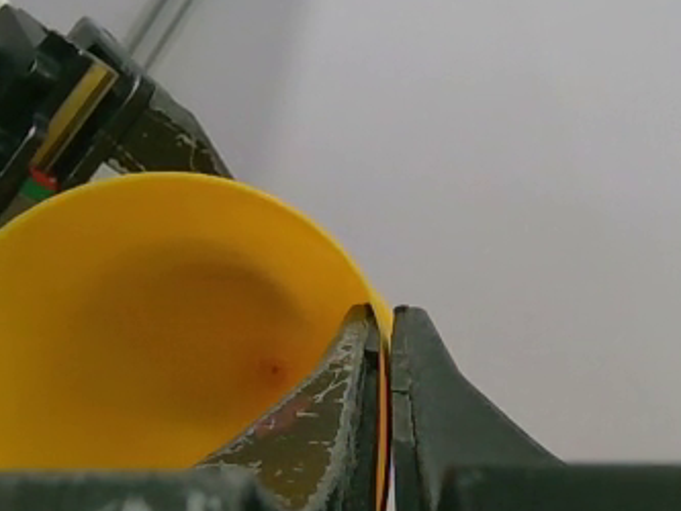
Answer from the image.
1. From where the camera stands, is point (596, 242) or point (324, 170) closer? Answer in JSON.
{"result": "point (596, 242)"}
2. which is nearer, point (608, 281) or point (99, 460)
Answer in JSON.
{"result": "point (99, 460)"}
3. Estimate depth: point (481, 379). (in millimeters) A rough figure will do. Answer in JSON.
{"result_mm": 654}
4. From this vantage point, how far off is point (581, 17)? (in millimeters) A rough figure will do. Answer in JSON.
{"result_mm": 657}
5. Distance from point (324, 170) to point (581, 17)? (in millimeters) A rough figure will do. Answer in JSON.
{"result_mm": 265}
